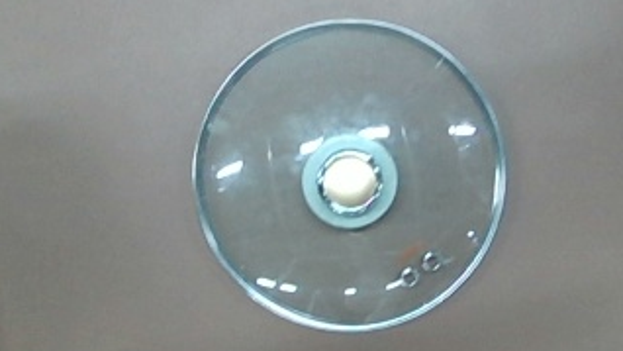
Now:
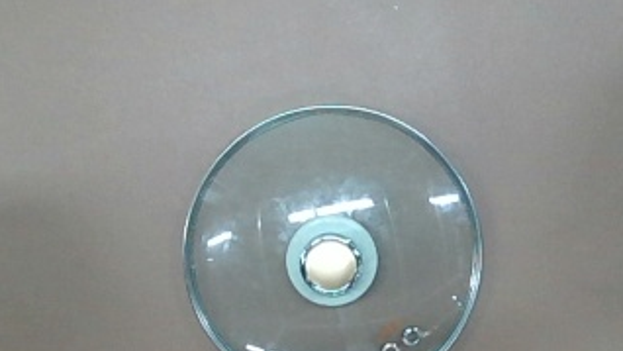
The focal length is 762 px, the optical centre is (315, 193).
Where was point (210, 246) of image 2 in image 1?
[221, 167]
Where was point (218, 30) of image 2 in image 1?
out of view
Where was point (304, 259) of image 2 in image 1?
[321, 178]
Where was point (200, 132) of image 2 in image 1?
[212, 48]
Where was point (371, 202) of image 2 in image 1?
[391, 121]
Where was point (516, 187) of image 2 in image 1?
[541, 107]
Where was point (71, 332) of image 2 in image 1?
[76, 258]
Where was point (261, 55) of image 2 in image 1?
out of view
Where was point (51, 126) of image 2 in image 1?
[55, 42]
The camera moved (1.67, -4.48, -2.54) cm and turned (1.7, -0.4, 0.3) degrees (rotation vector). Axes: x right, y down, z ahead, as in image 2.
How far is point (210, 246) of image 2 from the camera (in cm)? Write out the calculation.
Match in image 1: (221, 167)
Lens distortion: small
With the camera's turn undone = (221, 167) rotated by (-1.7, 0.4, -0.3) degrees = (226, 190)
Disparity in y = 190 − 246 = -56 px
Pixels from centre = 190 − 193 = -3 px
Depth = (focal length × move down − pixels from centre × move ahead) ÷ disparity = (762 × (-4.48) − (-3) × (-2.54)) ÷ (-56) = (-3413.76 − 7.62) ÷ (-56) = -3421.38 ÷ (-56) = 61.1 cm
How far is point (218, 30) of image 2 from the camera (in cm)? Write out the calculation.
Match in image 1: out of view, so can't triangulate
Depth ≈ 61.7 cm
